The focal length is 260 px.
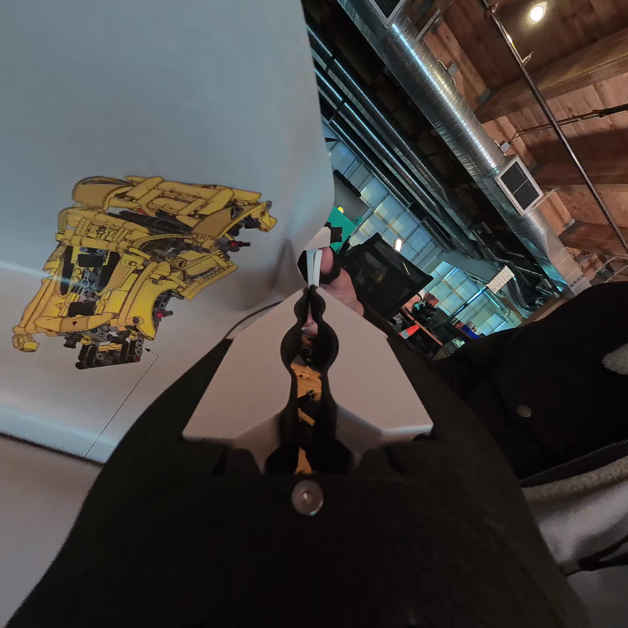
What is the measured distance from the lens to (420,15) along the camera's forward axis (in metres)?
3.076

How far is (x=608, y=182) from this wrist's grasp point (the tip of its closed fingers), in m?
4.401

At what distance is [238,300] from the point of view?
0.617 feet

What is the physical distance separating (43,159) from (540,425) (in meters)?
0.481

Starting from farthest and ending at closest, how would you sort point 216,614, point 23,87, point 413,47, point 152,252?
point 413,47 > point 152,252 > point 23,87 > point 216,614

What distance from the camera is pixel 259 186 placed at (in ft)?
0.411

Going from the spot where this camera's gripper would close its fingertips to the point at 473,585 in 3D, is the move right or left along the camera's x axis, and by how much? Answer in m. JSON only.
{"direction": "right", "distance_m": 0.024}

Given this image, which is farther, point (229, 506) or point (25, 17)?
point (25, 17)

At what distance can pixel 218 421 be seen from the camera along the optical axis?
2.65 inches

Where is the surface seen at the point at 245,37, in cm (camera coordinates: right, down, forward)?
(-2.1, -8.7, 8.3)

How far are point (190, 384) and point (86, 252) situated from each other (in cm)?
12.3

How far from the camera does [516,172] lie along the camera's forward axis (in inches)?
127.84

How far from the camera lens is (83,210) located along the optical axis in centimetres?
12.6

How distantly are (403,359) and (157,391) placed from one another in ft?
0.527

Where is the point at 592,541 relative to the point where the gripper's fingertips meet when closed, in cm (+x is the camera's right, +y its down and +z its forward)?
(27.0, 23.5, 10.3)

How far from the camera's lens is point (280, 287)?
178mm

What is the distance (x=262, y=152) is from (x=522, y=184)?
4.428m

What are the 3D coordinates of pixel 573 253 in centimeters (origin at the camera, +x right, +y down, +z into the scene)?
(419.7, -97.7, 426.6)

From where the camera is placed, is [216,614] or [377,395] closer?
[216,614]

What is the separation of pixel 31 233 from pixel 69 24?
10.1 cm

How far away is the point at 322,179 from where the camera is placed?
132 mm

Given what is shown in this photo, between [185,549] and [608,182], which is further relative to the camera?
[608,182]

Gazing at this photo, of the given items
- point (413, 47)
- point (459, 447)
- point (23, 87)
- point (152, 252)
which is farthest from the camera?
point (413, 47)

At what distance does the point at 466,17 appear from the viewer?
9.443 feet

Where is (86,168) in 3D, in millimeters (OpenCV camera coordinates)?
(-95, -61, 110)

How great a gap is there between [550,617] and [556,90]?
3.906 meters

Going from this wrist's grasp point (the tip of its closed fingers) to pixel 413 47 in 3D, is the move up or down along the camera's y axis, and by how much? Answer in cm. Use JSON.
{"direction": "up", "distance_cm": 274.8}
